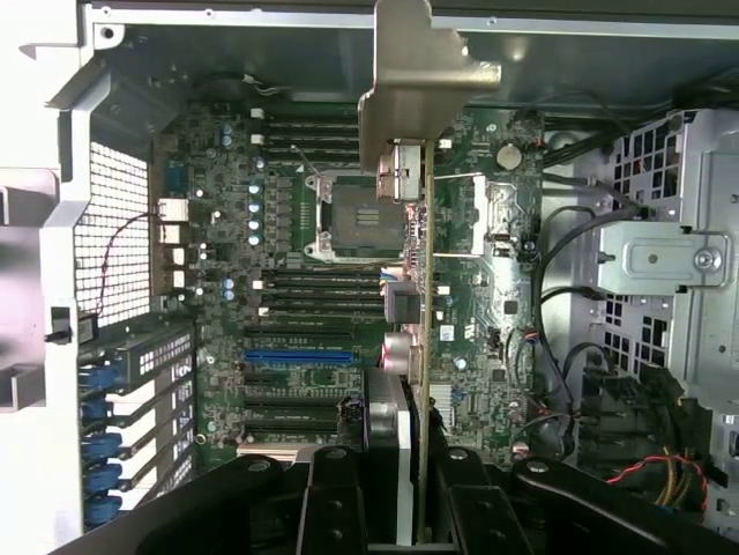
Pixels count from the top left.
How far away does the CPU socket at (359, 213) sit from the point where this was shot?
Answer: 37.0 cm
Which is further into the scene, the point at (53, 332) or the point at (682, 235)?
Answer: The point at (682, 235)
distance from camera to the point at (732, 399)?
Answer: 28.2 cm
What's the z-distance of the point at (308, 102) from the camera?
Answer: 36.3 cm
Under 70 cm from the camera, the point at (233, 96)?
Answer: Yes
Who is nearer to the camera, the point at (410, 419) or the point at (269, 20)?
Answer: The point at (410, 419)
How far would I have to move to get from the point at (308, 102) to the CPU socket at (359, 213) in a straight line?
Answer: 9.7 cm
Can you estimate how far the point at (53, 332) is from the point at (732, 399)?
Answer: 39.5 cm
